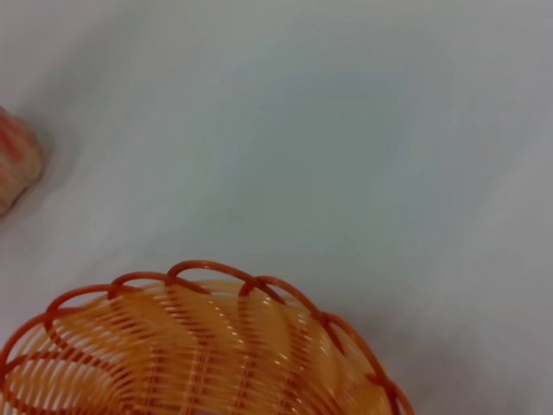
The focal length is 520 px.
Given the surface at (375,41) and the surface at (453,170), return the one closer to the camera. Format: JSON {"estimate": "surface at (453,170)"}
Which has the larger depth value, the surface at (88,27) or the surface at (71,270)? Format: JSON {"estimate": "surface at (88,27)"}
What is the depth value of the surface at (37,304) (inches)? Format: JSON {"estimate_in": 12.4}
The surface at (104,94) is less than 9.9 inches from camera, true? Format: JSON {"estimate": false}
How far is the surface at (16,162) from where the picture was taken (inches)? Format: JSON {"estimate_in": 13.0}
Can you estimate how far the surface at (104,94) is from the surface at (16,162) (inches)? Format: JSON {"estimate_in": 3.3}
